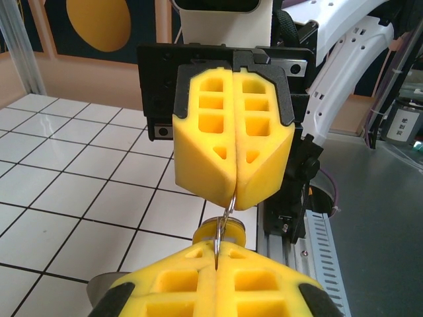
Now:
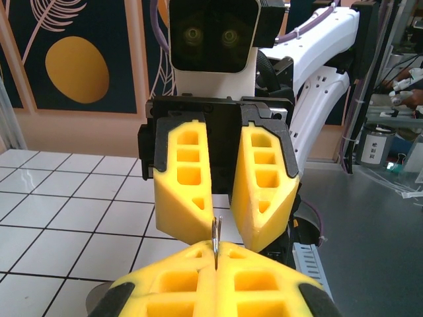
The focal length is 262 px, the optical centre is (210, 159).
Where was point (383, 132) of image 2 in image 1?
[416, 107]
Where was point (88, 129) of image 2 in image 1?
[107, 80]
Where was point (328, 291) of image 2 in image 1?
[335, 258]
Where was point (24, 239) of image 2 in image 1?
[42, 179]
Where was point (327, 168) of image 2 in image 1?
[349, 140]
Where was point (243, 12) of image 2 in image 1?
moved
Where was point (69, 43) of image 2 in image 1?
out of view
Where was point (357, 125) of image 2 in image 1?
[389, 98]
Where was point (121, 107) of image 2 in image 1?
hidden
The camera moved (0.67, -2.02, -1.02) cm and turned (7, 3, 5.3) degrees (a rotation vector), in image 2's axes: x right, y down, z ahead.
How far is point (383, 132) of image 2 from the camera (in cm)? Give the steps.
In image 1: (416, 107)
Lens distortion: small
With the camera's turn undone = (416, 107) rotated by (-7, -3, -5.3) degrees = (387, 124)
Disparity in y = 124 - 132 = -8 px, too small to triangulate
Depth by eye ≈ 69.7 cm
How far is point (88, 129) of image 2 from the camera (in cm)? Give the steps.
In image 1: (107, 80)
Lens distortion: small
With the camera's turn undone = (107, 80) rotated by (-7, -3, -5.3) degrees = (88, 123)
Disparity in y = 123 - 129 = -6 px, too small to triangulate
Depth by eye ≈ 80.3 cm
